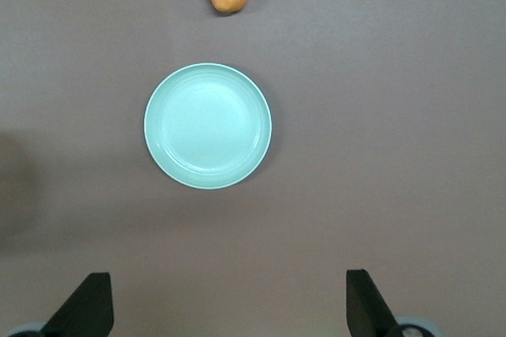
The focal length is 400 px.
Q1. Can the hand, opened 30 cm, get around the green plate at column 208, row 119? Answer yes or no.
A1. Yes.

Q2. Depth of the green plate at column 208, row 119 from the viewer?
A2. 63.2 cm.

